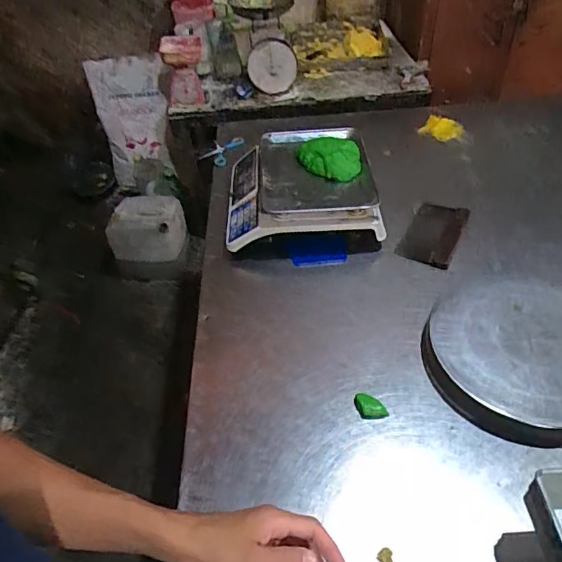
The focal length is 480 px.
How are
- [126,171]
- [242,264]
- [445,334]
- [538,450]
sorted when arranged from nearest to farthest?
[538,450] → [445,334] → [242,264] → [126,171]

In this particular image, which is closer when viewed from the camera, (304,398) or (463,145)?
(304,398)

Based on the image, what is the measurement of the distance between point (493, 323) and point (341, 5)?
2.212 m

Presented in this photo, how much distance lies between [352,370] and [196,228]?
1.569 meters

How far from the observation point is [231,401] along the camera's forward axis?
2.540ft

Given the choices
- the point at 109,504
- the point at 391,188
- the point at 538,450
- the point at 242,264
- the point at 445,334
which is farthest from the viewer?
the point at 391,188

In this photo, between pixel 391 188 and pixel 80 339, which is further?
pixel 80 339

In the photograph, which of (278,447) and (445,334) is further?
(445,334)

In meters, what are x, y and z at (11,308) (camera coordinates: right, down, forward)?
(-1.104, 0.111, 1.948)

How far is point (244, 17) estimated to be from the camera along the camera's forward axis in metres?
1.789

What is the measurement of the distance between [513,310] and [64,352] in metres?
1.688

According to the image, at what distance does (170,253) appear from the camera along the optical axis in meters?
1.987

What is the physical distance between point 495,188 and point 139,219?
141.4 cm

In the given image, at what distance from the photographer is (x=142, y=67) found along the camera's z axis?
2370 millimetres

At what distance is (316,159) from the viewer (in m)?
1.055

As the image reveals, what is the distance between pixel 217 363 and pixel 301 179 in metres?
0.456

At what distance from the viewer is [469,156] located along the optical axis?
4.040 ft

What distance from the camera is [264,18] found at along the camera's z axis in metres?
1.701

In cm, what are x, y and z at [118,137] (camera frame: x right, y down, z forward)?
(-84.2, -74.7, 246.8)

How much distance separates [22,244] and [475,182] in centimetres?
212.4

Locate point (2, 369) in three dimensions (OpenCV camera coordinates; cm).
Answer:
(-105.6, 33.3, 180.3)

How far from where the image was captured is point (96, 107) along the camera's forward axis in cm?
247.8

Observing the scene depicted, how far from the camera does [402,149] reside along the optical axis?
1274 millimetres
